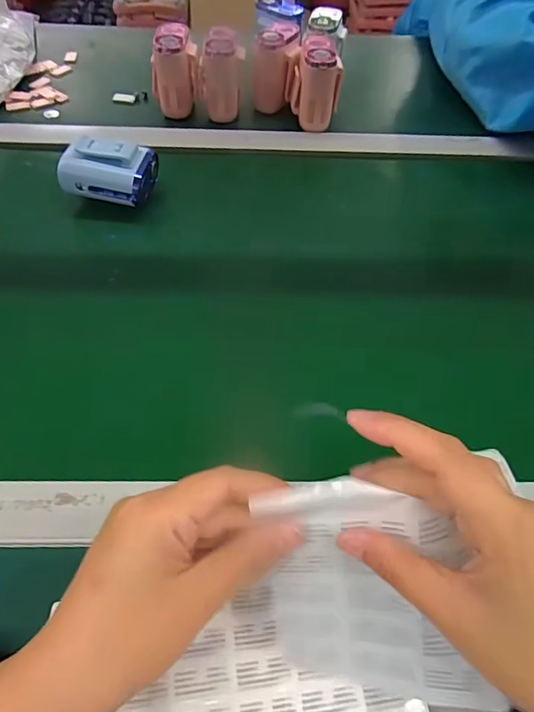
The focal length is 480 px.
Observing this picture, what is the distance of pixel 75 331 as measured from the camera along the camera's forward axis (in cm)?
51.0

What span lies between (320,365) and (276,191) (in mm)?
243

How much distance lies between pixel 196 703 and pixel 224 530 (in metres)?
0.111

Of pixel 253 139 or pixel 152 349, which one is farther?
pixel 253 139

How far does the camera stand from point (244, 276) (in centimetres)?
60.7

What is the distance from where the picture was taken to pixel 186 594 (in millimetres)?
185

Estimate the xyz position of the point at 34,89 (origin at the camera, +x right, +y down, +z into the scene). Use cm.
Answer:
(-31.2, -35.8, 65.0)

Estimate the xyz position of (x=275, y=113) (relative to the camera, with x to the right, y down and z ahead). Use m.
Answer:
(0.011, -0.315, 0.628)

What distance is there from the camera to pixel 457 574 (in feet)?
0.601

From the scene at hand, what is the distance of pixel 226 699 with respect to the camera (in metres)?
0.250

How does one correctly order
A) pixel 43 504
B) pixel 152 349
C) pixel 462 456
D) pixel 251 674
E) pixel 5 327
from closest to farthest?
1. pixel 462 456
2. pixel 251 674
3. pixel 43 504
4. pixel 5 327
5. pixel 152 349

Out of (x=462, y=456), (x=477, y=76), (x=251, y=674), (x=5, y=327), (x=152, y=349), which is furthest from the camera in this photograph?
(x=477, y=76)

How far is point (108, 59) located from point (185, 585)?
76.2cm

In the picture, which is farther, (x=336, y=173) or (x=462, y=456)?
(x=336, y=173)

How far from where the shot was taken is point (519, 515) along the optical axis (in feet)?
0.548

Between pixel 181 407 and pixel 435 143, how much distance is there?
17.99 inches

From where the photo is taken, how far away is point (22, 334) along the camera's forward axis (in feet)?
1.531

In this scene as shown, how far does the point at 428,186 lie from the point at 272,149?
0.685 ft

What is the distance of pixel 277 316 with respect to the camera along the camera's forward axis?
23.99 inches

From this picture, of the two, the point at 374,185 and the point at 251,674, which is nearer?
the point at 251,674

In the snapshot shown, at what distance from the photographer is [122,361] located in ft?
1.784

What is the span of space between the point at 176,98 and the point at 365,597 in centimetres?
58.9

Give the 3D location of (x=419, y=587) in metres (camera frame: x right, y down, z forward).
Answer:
(0.058, 0.088, 0.183)
